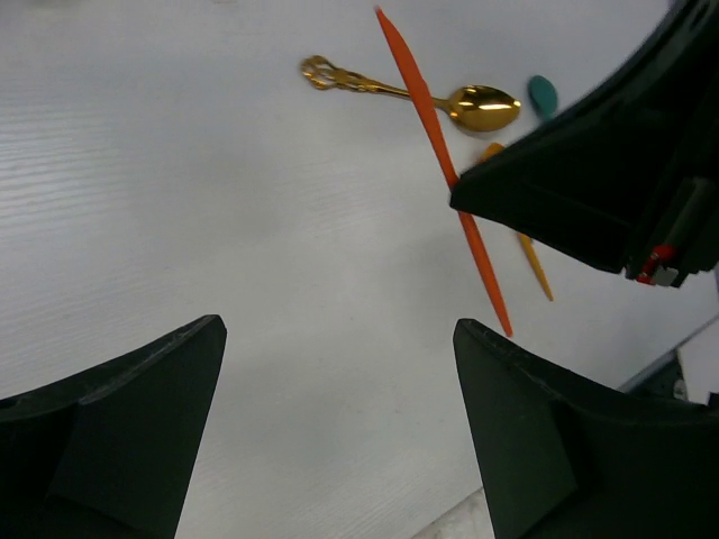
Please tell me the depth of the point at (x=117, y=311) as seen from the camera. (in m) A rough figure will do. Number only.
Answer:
0.26
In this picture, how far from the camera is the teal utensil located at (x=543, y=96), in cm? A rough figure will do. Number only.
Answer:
44
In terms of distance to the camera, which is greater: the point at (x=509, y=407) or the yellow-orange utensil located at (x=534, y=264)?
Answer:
yellow-orange utensil located at (x=534, y=264)
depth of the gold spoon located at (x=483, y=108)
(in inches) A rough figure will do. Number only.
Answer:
15
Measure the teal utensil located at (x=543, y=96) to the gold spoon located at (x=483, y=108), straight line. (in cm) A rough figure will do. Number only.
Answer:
10
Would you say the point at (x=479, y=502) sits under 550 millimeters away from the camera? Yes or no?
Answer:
Yes.
